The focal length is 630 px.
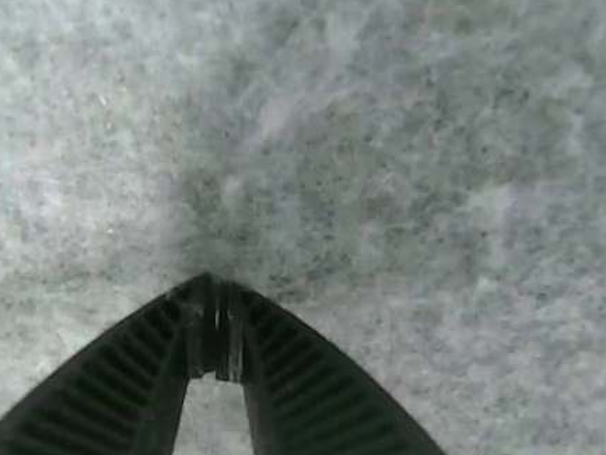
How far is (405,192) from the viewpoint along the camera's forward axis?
11.4cm

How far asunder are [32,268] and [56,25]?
46 mm

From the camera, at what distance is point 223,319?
11.5 cm

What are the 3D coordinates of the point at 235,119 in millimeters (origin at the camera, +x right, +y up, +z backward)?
(-12, 19, -108)

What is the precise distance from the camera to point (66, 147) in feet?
0.358

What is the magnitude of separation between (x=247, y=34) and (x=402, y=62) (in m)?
0.026

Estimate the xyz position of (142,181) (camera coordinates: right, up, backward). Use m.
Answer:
(-0.029, 0.008, -0.112)

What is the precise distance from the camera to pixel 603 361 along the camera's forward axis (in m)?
0.131

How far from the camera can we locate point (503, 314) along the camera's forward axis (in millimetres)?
125

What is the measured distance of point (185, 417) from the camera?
0.426 feet

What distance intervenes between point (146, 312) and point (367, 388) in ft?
0.126

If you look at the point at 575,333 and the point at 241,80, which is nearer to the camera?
the point at 241,80

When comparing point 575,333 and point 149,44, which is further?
point 575,333

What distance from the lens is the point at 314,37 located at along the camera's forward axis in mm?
103

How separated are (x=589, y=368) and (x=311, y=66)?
8.0 cm

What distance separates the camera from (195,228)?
0.116 metres

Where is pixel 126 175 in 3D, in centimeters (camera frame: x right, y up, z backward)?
(-3.2, 0.9, -11.2)

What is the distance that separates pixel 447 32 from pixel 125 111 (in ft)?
0.181

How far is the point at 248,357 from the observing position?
0.347 feet

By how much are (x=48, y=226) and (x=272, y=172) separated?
4.3 cm
